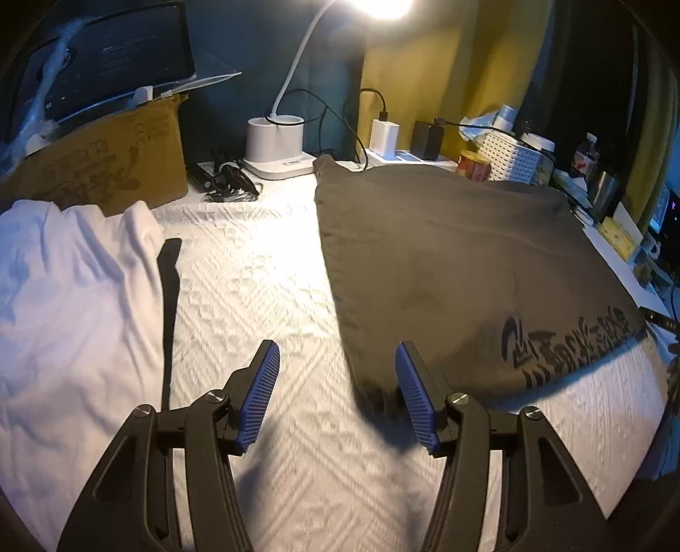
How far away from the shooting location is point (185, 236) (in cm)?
21.2

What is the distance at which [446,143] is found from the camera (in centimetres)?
42.5

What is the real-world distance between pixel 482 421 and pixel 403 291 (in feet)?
0.428

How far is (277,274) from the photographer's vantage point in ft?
0.645

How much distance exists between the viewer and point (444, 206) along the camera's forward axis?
31.0 centimetres

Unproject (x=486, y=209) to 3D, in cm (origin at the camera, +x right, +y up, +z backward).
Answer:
(21.7, 10.3, -33.1)

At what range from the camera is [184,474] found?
86 mm

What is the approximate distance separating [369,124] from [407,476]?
0.438 meters

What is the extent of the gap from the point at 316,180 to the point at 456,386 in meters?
0.294

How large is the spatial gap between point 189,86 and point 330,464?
1.073ft

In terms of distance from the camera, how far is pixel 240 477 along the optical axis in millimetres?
94

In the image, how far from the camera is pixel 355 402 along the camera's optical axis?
13.4 centimetres

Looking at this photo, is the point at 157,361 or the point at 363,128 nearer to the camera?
the point at 157,361

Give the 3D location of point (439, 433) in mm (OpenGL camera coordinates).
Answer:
(30, -47, -65)

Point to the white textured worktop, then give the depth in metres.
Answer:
(255, 289), 0.182 metres

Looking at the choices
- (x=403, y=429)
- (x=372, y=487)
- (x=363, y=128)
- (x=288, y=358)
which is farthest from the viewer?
(x=363, y=128)

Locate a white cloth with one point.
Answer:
(72,297)

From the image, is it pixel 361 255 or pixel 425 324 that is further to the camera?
pixel 361 255

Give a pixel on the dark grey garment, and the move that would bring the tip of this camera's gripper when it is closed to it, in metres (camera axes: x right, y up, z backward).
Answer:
[458,263], offset (0.115, 0.050, -0.101)

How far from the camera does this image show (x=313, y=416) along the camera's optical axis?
125 millimetres
